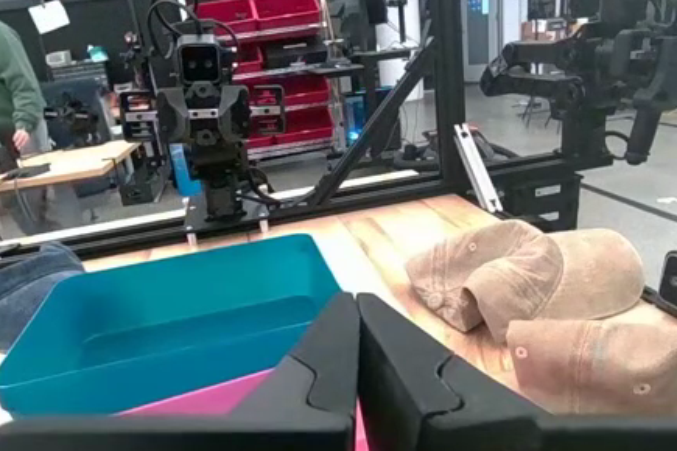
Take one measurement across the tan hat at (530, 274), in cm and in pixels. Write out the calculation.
True size ≈ 17.6 cm
Endpoints: (426, 301), (632, 249)
Size in the image = √((632 - 426)² + (301 - 249)²) = 212 px
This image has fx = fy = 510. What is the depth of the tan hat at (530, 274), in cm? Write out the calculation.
Depth = focal length × true size / size in the image = 510 × 17.6 / 212 = 42.3 cm
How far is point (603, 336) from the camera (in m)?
0.304
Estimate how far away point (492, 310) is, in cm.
39.2
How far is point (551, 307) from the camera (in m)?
0.396
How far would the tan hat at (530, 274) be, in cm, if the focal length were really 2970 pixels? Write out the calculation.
Depth = focal length × true size / size in the image = 2970 × 17.6 / 212 = 246.6 cm
